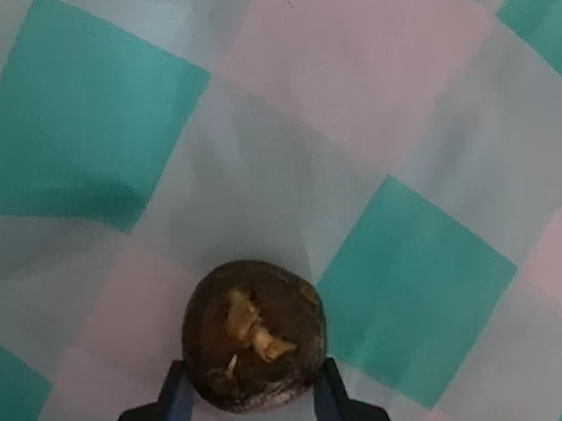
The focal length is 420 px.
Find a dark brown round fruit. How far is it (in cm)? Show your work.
Pixel: (254, 321)
Endpoints: (253, 261), (253, 411)
Size in the image = 411 - 261 = 150 px
Real size ~ 3.8 cm
Depth = focal length * real size / size in the image = 420 * 3.8 / 150 = 10.6 cm
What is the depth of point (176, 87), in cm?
10.9
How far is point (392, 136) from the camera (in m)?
0.12
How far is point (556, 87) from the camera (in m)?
0.10
